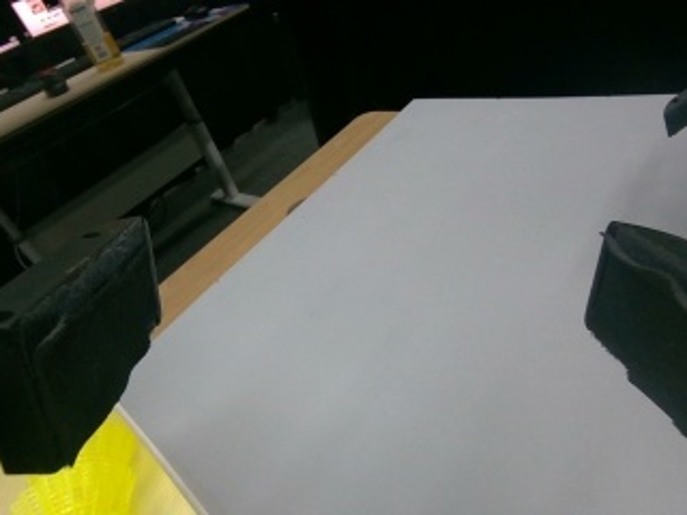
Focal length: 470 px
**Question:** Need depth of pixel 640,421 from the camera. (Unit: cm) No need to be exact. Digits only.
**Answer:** 25

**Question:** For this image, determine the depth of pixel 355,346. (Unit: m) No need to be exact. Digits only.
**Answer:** 0.35

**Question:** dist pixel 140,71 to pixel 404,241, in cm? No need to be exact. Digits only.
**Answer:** 101

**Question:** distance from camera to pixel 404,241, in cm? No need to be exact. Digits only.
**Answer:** 43

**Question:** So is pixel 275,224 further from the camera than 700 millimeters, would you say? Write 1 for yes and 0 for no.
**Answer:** 0

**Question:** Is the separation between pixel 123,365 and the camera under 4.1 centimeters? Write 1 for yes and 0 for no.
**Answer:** 0

